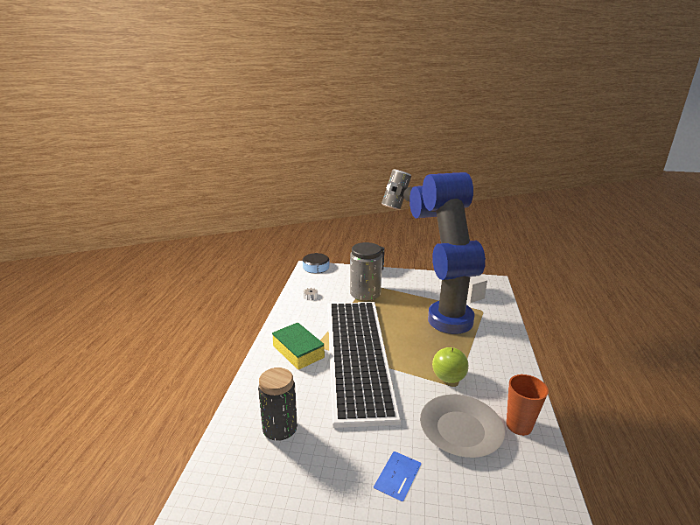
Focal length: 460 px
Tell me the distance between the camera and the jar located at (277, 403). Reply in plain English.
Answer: The depth is 80.6 cm.
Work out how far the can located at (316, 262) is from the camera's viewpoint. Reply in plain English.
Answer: 143.1 cm or so.
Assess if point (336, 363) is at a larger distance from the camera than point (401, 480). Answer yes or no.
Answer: Yes
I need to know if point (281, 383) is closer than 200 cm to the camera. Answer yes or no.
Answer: Yes
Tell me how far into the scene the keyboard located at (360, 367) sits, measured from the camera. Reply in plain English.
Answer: 101.7 cm, roughly.
